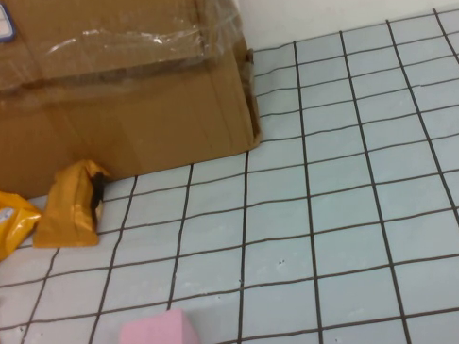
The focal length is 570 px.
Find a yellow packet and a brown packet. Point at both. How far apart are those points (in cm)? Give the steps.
Yellow packet: pixel (17, 216), depth ≈ 45.3 cm
Brown packet: pixel (74, 208), depth ≈ 43.1 cm
Gap in the image plane ≈ 5.3 cm
Depth gap = 45.3 - 43.1 = 2.2 cm
Total distance = √(gap in the image plane² + depth gap²) = √(5.3² + 2.2²) = 5.7 cm
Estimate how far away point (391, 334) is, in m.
0.352
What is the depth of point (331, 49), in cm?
62.0
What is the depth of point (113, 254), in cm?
44.2
